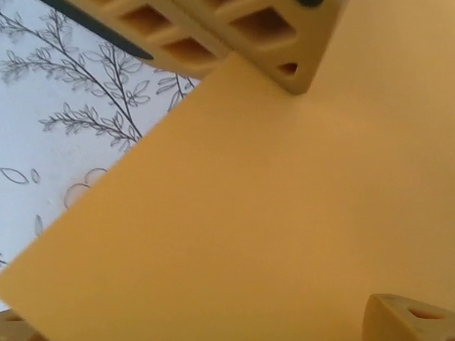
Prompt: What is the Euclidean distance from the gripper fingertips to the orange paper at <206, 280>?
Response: 19 millimetres

